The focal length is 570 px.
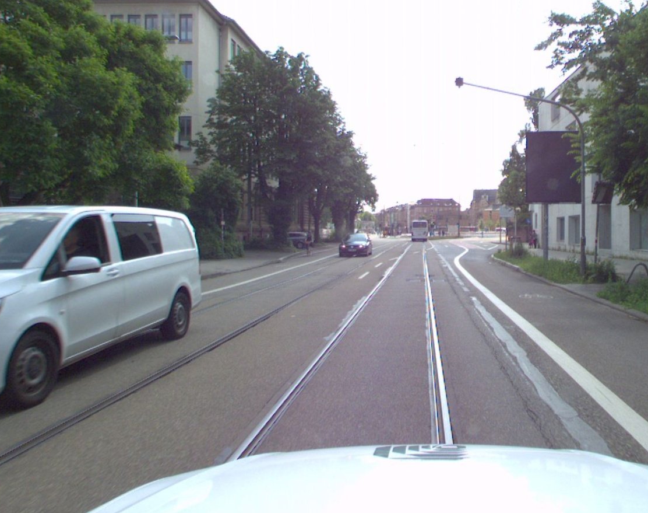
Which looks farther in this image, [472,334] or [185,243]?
[185,243]

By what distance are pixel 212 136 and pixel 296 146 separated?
7500 millimetres

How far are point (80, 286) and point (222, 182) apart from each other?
2631cm

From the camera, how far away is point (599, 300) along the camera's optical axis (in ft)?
40.1

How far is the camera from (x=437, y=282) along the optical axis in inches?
675

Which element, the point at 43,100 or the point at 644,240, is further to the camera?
the point at 644,240

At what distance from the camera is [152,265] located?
25.7 ft

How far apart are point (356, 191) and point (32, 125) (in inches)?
2368

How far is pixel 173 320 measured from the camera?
8.66 m

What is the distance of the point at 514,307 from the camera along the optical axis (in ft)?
37.1

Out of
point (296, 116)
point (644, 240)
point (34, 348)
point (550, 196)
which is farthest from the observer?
point (296, 116)

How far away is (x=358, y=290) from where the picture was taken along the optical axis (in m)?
14.8

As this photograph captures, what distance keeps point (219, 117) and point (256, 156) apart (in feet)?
18.1

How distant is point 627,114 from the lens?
1460 cm

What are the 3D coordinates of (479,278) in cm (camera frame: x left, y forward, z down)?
(-539, 1880, 76)

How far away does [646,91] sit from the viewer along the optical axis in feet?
43.7

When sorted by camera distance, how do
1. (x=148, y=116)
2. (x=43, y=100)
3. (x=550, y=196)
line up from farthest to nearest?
(x=550, y=196)
(x=148, y=116)
(x=43, y=100)

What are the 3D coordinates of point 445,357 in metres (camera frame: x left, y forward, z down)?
(-1.55, 6.97, 1.24)

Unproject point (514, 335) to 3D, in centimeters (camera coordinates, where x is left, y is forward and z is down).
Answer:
(-286, 810, 116)

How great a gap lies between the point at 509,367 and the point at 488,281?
40.3ft

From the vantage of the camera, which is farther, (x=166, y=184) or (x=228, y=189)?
(x=228, y=189)

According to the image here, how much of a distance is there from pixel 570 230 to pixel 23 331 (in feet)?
132

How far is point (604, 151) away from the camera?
1634 cm
